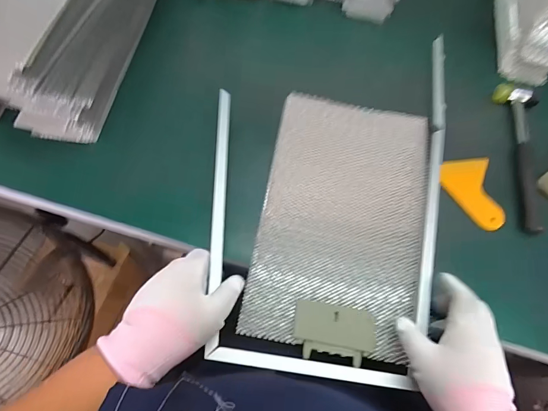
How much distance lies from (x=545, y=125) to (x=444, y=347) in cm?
49.4

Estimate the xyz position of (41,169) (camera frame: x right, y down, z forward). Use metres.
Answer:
(-0.359, -0.056, 0.532)

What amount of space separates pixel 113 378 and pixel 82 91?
1.095 feet

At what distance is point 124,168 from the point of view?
62.5 cm

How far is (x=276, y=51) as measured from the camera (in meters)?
0.626

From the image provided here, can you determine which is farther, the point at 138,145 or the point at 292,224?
the point at 138,145

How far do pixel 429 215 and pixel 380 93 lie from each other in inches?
10.59

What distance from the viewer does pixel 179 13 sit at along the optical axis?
61.7 centimetres

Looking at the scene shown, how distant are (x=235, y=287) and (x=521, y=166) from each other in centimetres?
40.6

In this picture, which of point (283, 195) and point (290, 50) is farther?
point (290, 50)

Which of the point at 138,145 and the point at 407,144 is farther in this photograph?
the point at 138,145

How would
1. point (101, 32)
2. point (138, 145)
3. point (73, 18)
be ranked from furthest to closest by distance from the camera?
point (138, 145)
point (101, 32)
point (73, 18)

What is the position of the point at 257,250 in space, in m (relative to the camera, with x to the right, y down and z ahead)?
(-0.020, 0.053, 0.397)

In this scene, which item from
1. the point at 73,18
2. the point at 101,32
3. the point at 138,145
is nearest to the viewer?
the point at 73,18

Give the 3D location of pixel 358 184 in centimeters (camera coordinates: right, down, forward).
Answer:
(11.3, -2.8, 46.2)

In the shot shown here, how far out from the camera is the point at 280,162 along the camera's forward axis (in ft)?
1.489

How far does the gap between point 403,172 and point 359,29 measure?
0.986ft

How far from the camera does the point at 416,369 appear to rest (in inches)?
12.24

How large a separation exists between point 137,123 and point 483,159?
0.551m

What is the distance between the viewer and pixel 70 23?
397 millimetres

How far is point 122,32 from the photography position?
0.503 metres

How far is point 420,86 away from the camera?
1.841 ft

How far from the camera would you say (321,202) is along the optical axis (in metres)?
0.445
